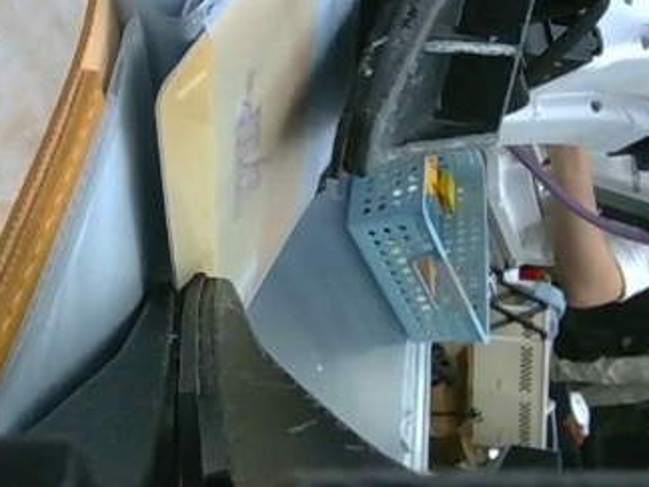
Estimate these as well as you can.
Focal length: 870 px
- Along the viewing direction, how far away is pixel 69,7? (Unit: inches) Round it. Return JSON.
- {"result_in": 20}
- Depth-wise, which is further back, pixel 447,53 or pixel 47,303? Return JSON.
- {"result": "pixel 447,53"}
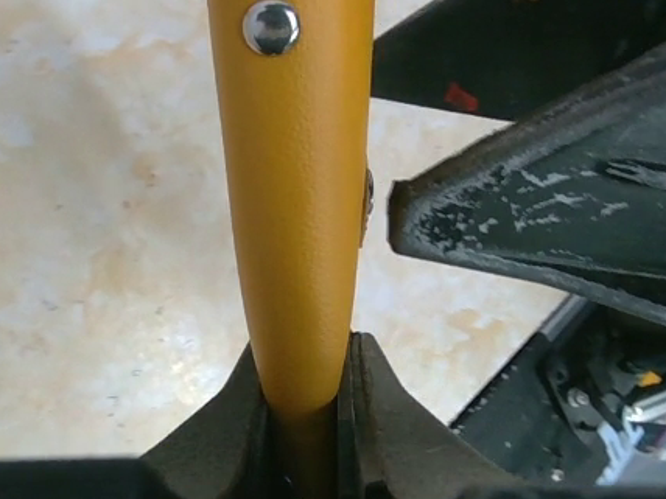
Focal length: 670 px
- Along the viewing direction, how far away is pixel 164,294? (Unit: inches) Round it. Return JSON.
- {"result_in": 12}
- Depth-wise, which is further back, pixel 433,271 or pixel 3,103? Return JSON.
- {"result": "pixel 433,271"}
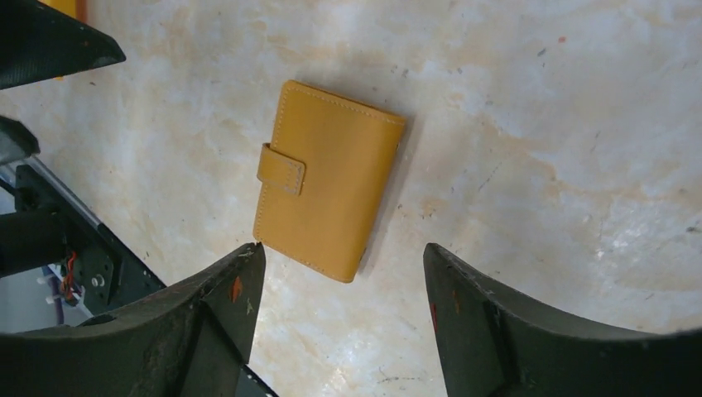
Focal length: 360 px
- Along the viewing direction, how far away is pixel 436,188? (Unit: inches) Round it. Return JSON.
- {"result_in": 8}
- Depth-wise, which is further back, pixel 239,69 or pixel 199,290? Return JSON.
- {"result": "pixel 239,69"}
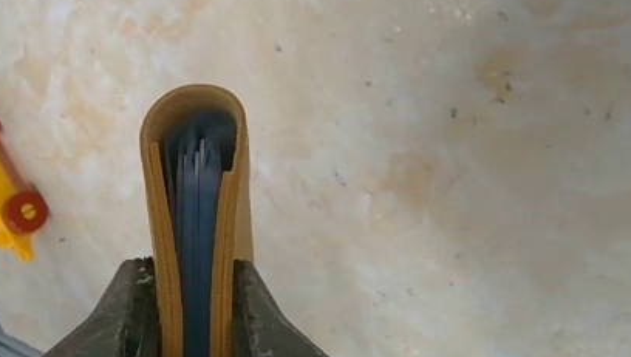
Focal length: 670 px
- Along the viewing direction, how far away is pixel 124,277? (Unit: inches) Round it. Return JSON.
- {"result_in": 5}
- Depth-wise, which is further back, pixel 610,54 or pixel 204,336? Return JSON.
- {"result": "pixel 610,54"}
